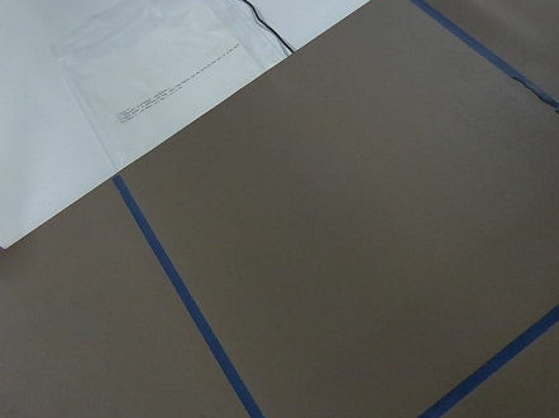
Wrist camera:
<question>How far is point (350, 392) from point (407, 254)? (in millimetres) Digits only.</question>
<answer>133</answer>
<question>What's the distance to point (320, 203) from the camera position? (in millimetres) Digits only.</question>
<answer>587</answer>
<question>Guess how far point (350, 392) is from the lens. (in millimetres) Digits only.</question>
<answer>498</answer>
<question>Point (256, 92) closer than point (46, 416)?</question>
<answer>no</answer>
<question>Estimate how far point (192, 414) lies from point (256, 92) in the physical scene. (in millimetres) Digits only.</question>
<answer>351</answer>
